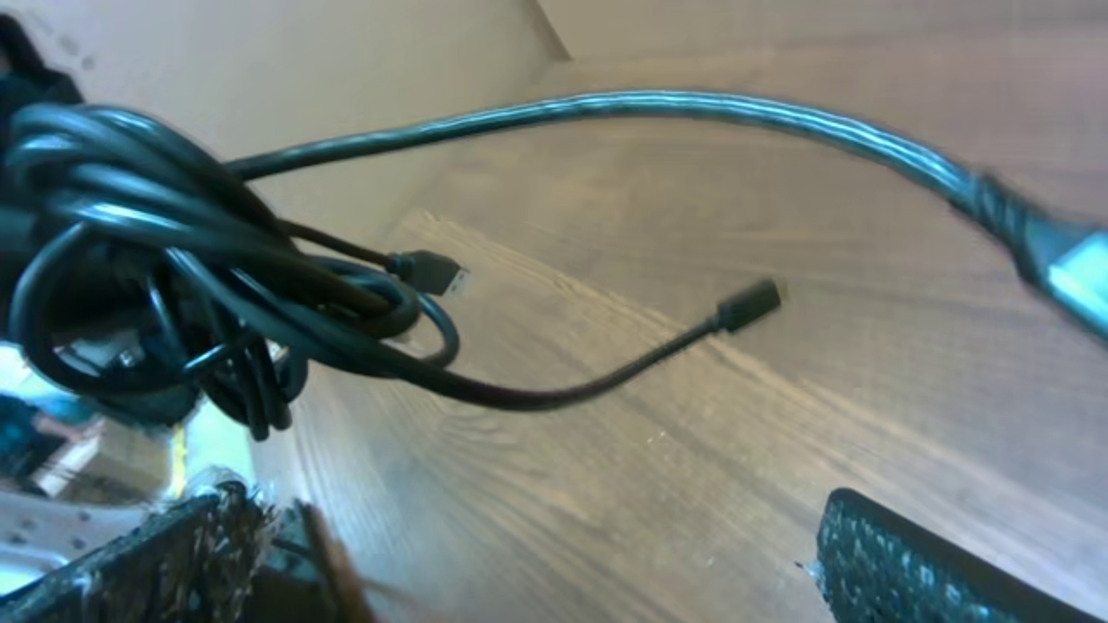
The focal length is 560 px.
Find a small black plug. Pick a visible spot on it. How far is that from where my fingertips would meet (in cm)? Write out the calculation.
Where the fingertips would meet: pixel (547, 514), depth ≈ 9.5 cm
Small black plug: pixel (755, 301), depth ≈ 44.5 cm
Ahead = object depth − fingertip depth = 44.5 − 9.5 = 35.0 cm
Right of the fingertips ≈ 16.4 cm
Down from the fingertips ≈ -4.0 cm
Distance = √(ahead² + right² + down²) = √(35.0² + 16.4² + (-4.0)²) = 38.9 cm
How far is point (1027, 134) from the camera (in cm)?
40.2
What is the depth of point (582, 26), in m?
0.921
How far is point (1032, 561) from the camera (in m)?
0.261
